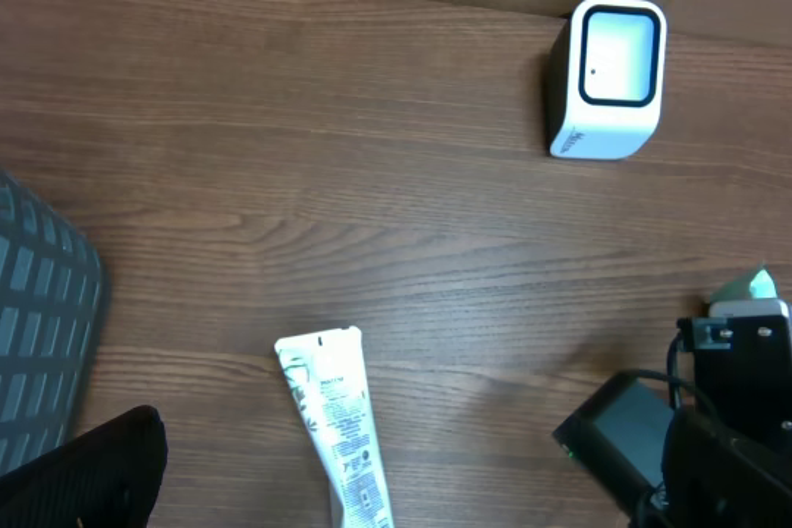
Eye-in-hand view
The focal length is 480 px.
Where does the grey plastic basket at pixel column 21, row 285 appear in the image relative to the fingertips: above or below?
above

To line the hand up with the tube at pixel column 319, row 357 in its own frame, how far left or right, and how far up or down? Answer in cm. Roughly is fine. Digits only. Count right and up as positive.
-7, -16

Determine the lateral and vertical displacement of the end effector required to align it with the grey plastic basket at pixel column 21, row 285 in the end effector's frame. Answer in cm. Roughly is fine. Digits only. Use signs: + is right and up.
-22, -6

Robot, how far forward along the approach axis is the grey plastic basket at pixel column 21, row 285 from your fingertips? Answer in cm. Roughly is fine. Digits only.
16

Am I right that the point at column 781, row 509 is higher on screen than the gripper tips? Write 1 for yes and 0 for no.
0

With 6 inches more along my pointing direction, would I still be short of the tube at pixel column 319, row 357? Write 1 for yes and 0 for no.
1

